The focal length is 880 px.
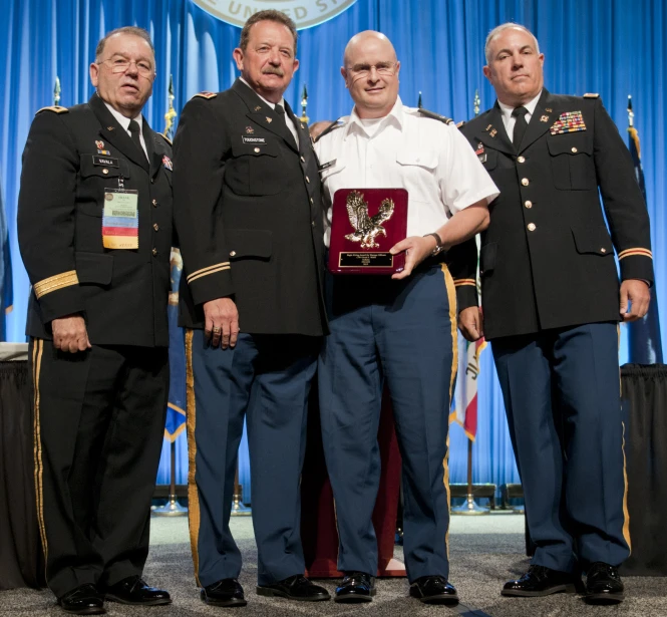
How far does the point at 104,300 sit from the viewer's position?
2436 mm

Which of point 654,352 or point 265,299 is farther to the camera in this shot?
point 654,352

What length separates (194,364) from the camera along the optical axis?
2482mm

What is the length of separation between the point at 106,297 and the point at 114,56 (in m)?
0.74

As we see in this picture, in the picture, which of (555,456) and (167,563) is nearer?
(555,456)

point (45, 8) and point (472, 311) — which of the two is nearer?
point (472, 311)

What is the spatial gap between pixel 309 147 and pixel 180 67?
10.0ft

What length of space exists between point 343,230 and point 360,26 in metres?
3.56

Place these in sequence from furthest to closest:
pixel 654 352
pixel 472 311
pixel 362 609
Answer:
pixel 654 352 → pixel 472 311 → pixel 362 609

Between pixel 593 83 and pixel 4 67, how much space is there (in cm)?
369

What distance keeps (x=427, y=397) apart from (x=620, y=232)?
0.80 m

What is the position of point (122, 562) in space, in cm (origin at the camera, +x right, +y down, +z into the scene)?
(-60, 72, 250)

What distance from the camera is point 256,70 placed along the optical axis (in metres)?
2.59

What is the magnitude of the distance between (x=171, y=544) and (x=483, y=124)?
217 centimetres

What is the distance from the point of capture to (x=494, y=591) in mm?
2582

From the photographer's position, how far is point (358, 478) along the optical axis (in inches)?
99.5

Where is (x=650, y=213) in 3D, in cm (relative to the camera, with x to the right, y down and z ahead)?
(202, -61, 559)

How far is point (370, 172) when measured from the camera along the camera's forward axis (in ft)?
8.54

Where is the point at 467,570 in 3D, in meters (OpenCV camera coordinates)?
(0.46, 0.89, 2.98)

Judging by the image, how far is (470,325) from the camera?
9.09 ft

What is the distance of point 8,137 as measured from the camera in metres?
5.24

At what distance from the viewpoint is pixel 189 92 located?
17.5 ft

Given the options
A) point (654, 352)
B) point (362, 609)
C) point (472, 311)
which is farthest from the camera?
point (654, 352)
